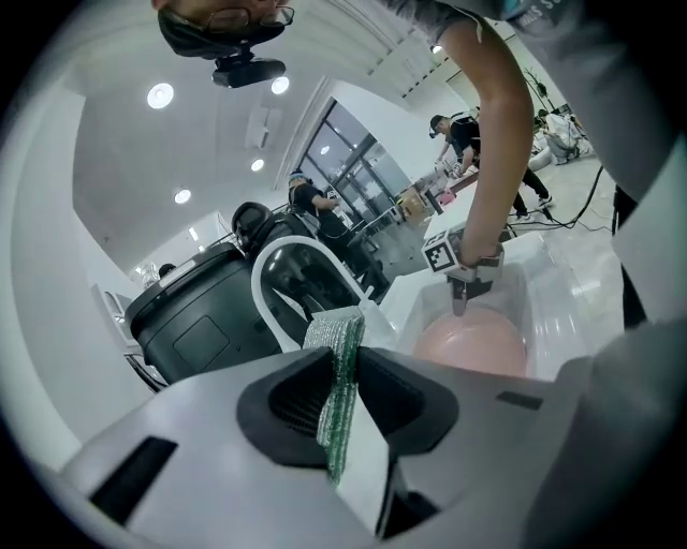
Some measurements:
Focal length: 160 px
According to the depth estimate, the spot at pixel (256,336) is 0.49 m from the camera.
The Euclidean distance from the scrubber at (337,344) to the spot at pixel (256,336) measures 0.52 m.
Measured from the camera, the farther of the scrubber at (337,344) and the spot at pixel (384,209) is the spot at pixel (384,209).
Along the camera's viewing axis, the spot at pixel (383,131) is 3.24 m out.
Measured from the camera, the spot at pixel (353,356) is 0.10 m away.
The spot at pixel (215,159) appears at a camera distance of 3.11 m.
